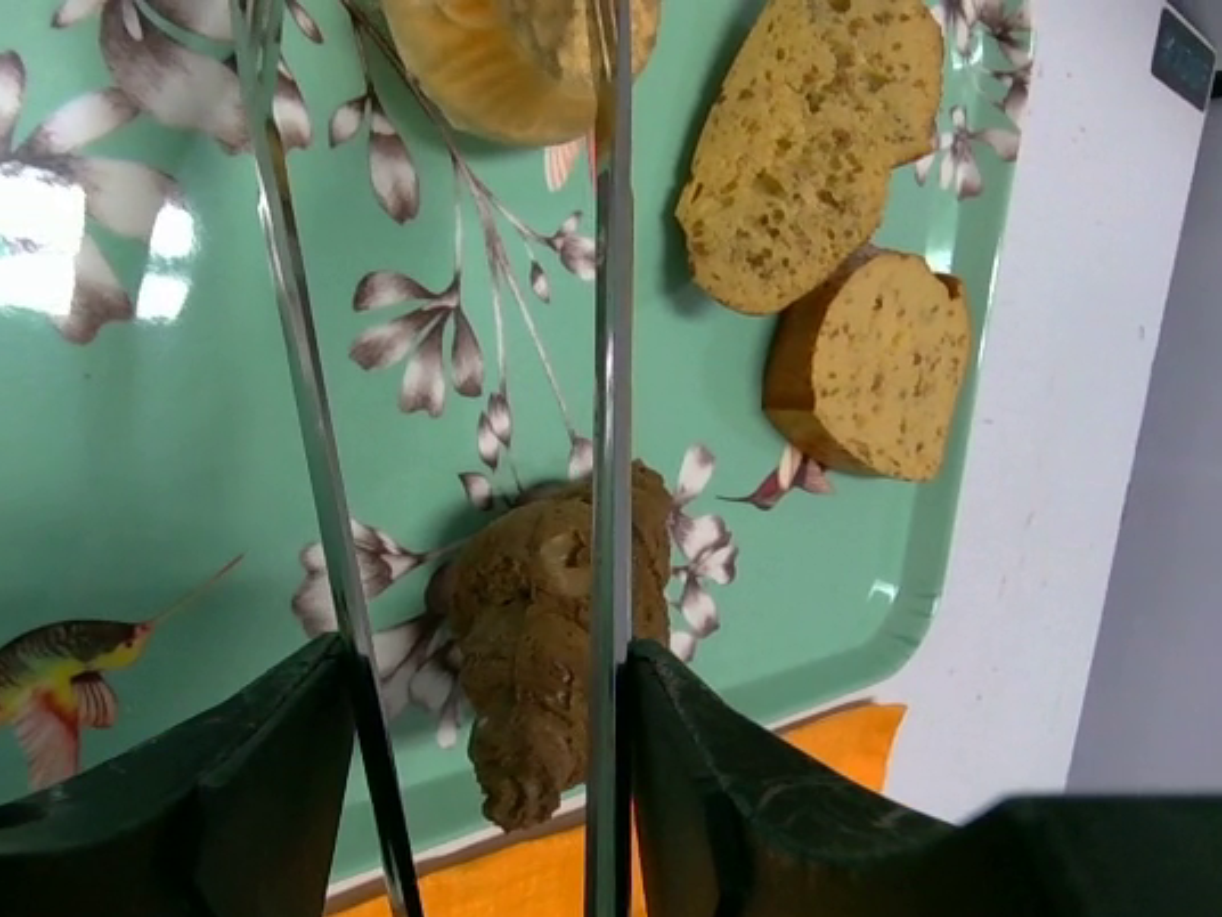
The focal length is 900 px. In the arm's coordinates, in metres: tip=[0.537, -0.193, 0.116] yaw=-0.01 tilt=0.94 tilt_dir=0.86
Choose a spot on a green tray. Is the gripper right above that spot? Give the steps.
Green tray: at (37, 480)
Spot straight below the gripper: (252, 565)
Error right in the image ~ -0.044 m
Error up in the image ~ 0.025 m
Image right, in the arm's axes = (cos(yaw), sin(yaw)) = (cos(-0.01), sin(-0.01)) = (1.000, -0.010)
Image up, in the arm's axes = (-sin(yaw), cos(yaw)) = (0.010, 1.000)
Move = error right * image right + error up * image up = -0.044 * (1.000, -0.010) + 0.025 * (0.010, 1.000) = (-0.044, 0.025) m
Target = tip + move = (0.537, -0.193) + (-0.044, 0.025) = (0.493, -0.168) m
Length of the move = sqrt((-0.044)**2 + 0.025**2) = 0.051 m
Lined up (within 0.02 m)? 0.051 >= 0.02, so no
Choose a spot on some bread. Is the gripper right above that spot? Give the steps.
Bread: at (491, 51)
Spot straight below the gripper: (252, 565)
Error right in the image ~ 0.044 m
Error up in the image ~ 0.112 m
Image right, in the arm's axes = (cos(yaw), sin(yaw)) = (cos(-0.01), sin(-0.01)) = (1.000, -0.010)
Image up, in the arm's axes = (-sin(yaw), cos(yaw)) = (0.010, 1.000)
Move = error right * image right + error up * image up = 0.044 * (1.000, -0.010) + 0.112 * (0.010, 1.000) = (0.045, 0.112) m
Target = tip + move = (0.537, -0.193) + (0.045, 0.112) = (0.582, -0.081) m
Length of the move = sqrt(0.045**2 + 0.112**2) = 0.121 m
Lined up (within 0.02 m)? 0.121 >= 0.02, so no
